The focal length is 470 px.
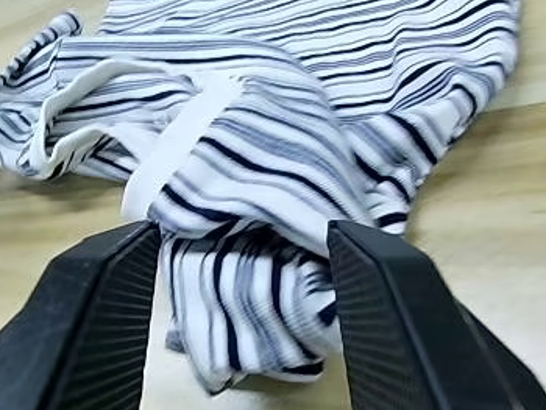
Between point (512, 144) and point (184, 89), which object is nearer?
point (512, 144)

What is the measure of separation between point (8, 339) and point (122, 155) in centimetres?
18.7

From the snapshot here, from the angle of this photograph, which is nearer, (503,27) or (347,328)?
(347,328)

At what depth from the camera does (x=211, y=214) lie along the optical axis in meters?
0.13

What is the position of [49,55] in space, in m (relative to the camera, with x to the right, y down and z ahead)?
(-0.151, -0.101, 0.313)

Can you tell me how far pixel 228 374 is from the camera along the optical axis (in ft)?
0.42

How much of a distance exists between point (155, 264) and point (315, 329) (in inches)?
1.78

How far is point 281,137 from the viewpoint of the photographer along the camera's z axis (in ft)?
0.47

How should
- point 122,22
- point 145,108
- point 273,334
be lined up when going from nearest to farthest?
point 273,334 < point 145,108 < point 122,22

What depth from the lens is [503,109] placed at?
16.2 cm

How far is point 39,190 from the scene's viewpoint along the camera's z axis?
28.2 centimetres

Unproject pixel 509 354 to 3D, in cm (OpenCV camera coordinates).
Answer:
(3.0, 1.9, 6.2)

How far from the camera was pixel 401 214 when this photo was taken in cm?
14.8

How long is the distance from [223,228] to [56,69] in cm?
22.4

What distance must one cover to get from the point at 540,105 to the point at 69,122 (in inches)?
8.83

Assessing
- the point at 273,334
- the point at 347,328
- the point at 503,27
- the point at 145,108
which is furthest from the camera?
the point at 145,108

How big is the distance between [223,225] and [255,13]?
0.19m

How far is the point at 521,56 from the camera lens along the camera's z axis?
172 millimetres

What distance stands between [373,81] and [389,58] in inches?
0.52

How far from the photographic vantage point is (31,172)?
25.2 cm

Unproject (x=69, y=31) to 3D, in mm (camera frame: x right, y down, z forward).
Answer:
(-145, -124, 332)

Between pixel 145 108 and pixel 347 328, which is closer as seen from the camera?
pixel 347 328

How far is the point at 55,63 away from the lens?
0.30 m
